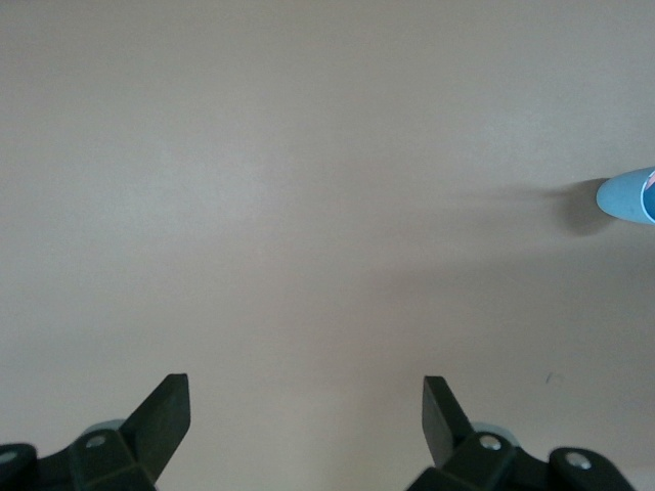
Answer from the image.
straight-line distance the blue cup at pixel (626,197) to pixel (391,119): 12.9 inches.
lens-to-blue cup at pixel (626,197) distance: 20.1 inches.
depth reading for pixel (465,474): 3.5 inches.
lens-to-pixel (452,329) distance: 24.1 inches.
